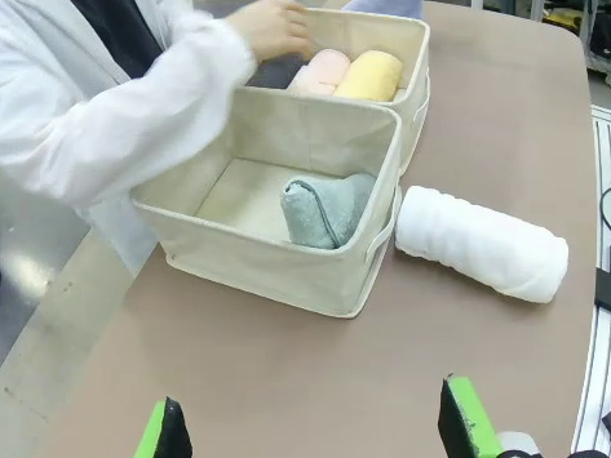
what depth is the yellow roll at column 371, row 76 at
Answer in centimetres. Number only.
68.5
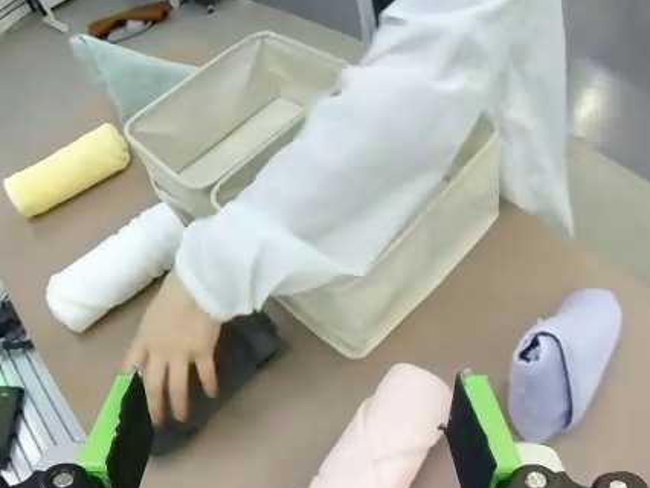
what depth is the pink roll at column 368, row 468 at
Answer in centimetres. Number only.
47.9
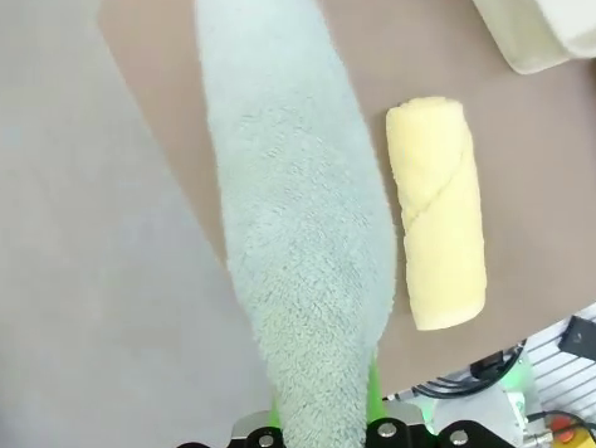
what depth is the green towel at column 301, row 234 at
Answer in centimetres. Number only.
13.1
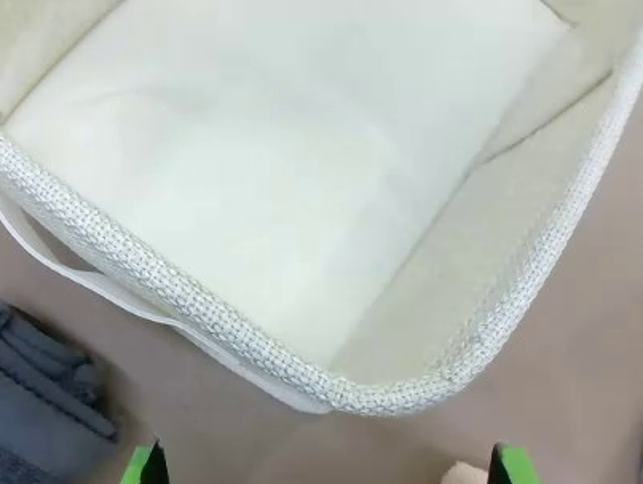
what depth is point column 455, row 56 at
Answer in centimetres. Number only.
29.7
